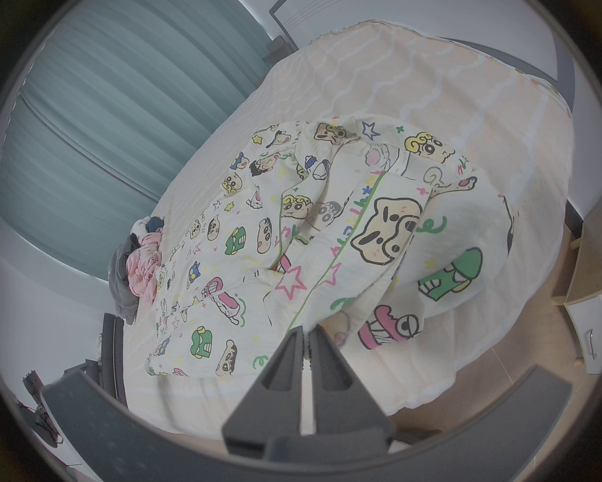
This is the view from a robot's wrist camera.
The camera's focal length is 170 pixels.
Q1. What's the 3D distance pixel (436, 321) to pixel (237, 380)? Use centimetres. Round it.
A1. 20 centimetres

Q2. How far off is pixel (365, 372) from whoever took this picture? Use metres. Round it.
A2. 0.10 metres

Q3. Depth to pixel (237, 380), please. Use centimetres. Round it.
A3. 14 centimetres

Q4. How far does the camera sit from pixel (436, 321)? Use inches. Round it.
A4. 3 inches

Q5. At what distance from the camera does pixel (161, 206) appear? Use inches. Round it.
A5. 35 inches

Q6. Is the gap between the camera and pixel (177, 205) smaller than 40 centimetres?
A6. no

